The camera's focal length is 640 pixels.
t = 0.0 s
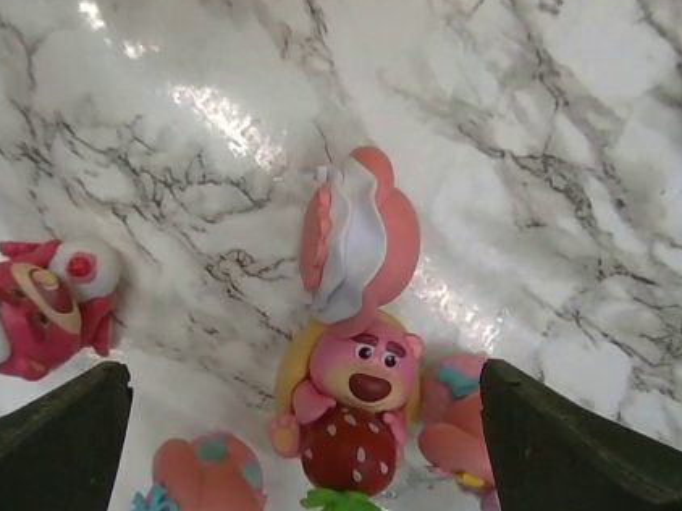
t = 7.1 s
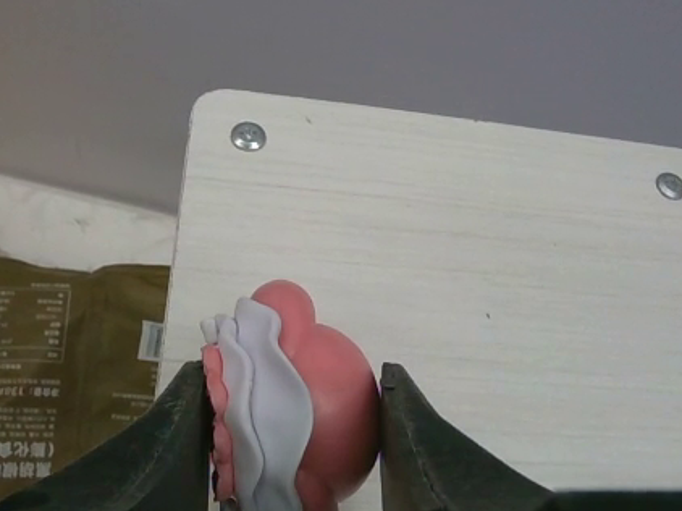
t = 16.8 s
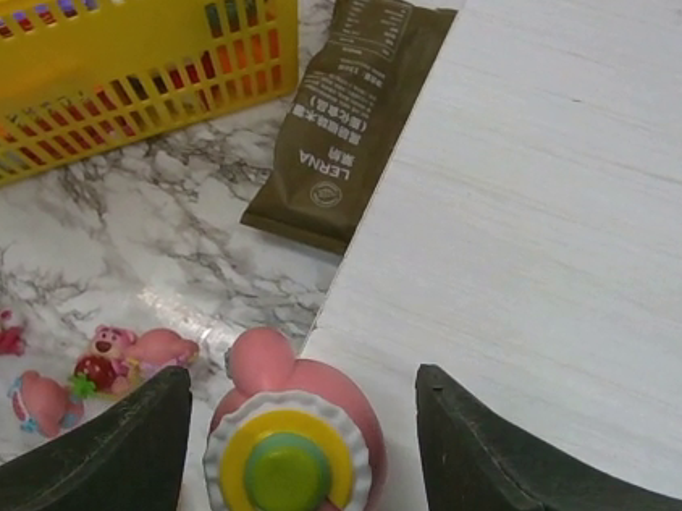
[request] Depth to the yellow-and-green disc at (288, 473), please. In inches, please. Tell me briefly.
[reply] Approximately 4.6 inches.
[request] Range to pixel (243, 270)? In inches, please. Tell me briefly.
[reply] Looks like 22.5 inches.
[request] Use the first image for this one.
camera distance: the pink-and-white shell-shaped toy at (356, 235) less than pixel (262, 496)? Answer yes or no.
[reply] yes
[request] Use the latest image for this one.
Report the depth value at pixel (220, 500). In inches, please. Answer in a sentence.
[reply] That's 4.8 inches.
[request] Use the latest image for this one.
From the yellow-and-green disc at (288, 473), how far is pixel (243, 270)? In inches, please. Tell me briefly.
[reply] Looks like 18.3 inches.
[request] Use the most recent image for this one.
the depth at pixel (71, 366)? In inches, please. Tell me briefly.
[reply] Close to 21.6 inches.
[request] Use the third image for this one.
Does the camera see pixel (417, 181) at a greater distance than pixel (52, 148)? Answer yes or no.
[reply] no
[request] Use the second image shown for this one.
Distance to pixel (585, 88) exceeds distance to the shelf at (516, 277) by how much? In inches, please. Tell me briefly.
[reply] by 7.3 inches
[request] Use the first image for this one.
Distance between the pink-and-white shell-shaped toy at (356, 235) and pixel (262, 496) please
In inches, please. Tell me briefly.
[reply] Estimated: 3.8 inches.
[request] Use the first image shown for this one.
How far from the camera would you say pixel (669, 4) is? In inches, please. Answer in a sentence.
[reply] The depth is 10.0 inches.
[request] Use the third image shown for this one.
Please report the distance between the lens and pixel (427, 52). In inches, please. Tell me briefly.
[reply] 23.0 inches or so.
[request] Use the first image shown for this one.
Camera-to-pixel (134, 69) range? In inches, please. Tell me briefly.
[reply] Somewhere near 8.9 inches.
